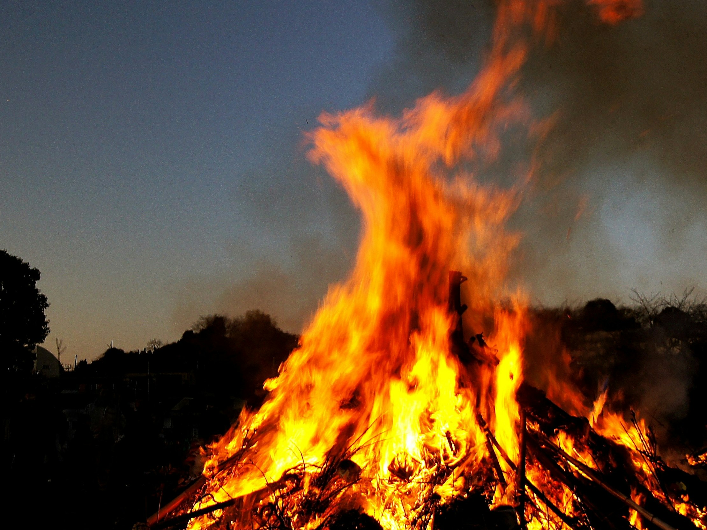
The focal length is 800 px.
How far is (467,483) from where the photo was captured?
7.66m

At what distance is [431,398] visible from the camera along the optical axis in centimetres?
843

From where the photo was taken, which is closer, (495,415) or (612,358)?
(495,415)

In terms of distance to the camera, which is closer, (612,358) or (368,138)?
(368,138)

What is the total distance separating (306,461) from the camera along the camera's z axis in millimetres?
8450

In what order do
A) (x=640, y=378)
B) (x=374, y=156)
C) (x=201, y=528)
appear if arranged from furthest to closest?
(x=640, y=378) → (x=374, y=156) → (x=201, y=528)

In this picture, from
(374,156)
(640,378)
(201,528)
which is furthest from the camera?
(640,378)

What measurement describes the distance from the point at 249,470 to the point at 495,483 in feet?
8.82

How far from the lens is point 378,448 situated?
8.20 metres

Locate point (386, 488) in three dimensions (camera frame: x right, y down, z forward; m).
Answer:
(0.32, 2.16, 7.75)

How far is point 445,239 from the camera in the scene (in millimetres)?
9408

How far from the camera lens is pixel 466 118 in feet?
32.0

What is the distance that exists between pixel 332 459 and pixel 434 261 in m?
2.58

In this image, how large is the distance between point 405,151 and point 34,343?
28.4 m

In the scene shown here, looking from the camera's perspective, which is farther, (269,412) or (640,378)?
(640,378)

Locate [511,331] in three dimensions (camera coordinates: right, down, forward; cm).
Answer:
(192, 82, 962)

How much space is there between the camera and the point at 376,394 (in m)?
8.60

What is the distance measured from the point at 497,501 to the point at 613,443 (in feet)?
6.24

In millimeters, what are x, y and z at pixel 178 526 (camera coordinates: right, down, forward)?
(-1658, 2486, 7790)

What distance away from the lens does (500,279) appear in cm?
1003

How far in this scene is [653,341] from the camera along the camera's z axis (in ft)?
97.3

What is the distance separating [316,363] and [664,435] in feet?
55.0

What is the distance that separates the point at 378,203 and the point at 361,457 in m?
3.03
